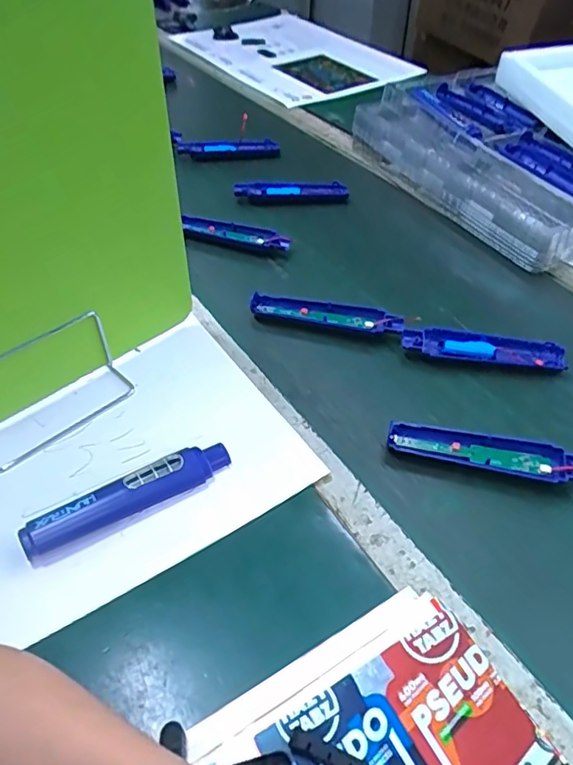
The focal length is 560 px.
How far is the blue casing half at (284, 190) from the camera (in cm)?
86.6
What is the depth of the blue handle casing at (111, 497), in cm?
46.2
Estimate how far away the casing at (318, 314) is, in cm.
64.3
